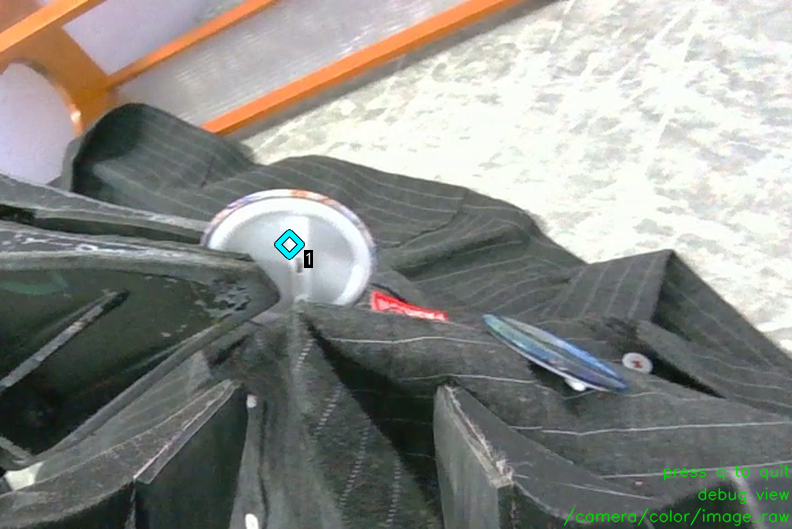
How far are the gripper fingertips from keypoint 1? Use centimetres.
4.0

